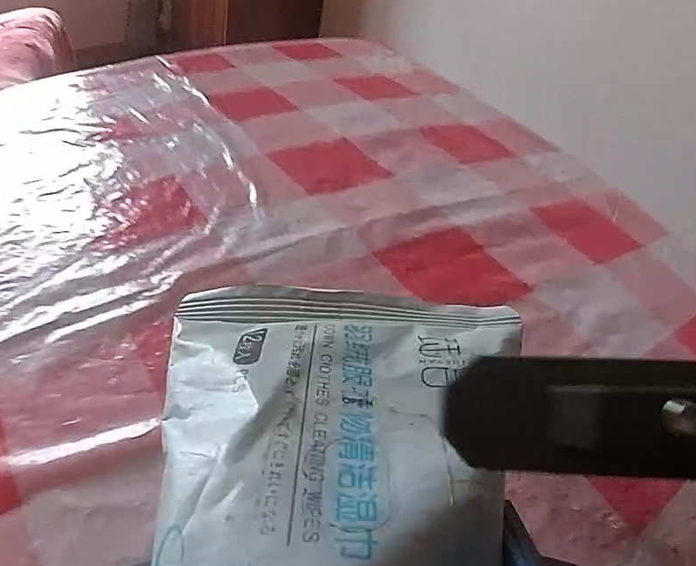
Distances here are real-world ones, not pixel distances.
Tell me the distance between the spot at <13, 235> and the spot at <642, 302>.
About 32.4 cm.
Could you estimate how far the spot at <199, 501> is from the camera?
Its depth is about 8.7 cm.
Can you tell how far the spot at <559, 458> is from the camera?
Somewhere near 7.4 cm.
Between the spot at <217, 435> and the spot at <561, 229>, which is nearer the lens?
Should be the spot at <217, 435>.
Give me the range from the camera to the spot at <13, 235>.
Around 23.5 cm.
